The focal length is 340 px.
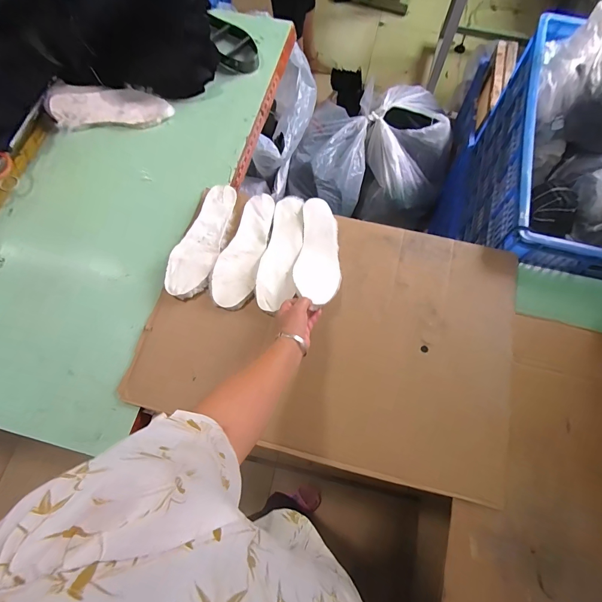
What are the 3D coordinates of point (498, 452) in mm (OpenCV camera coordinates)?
(347, 268, 568)

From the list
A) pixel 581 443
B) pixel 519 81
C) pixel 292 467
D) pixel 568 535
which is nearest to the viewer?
pixel 568 535

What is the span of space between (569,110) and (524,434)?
0.76 m

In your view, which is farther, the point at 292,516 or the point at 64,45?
the point at 64,45

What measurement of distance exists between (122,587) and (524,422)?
2.142 feet

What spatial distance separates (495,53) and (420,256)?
1.13m

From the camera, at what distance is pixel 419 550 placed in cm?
82.4

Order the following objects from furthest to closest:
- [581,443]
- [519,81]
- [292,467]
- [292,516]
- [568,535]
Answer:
[292,467] > [519,81] > [581,443] > [568,535] > [292,516]

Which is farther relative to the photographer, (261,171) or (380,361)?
(261,171)

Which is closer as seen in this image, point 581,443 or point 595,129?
point 581,443

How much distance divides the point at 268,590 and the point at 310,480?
42.64 inches

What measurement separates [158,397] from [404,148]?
1280 mm

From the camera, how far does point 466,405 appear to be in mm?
610

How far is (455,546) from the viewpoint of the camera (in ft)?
1.70

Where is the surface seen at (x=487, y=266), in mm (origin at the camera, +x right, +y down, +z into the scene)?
(389, -68, 708)

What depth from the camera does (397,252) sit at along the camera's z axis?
0.73m

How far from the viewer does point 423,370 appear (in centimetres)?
63.5

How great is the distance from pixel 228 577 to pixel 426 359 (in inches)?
20.89

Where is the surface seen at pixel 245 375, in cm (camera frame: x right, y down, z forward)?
(-7.7, 10.6, 46.7)

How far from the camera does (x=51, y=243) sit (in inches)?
29.40

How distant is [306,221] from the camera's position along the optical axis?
73.9 cm

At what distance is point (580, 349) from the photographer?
63.0 cm

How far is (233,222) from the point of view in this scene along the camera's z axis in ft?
2.47
